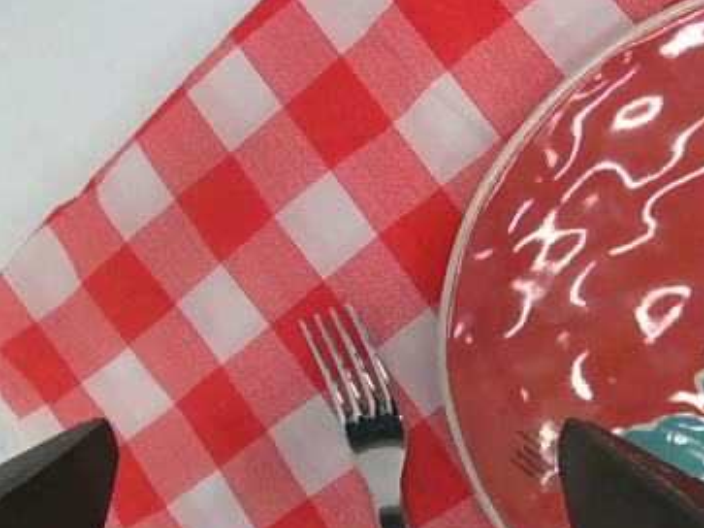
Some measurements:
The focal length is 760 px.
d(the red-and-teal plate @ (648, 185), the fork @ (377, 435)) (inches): 5
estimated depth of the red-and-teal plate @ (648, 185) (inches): 10
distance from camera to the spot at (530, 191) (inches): 10
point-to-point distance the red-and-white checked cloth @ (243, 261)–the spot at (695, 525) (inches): 9
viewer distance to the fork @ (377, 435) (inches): 11
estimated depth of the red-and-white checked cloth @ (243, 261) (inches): 12
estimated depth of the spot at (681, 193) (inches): 10
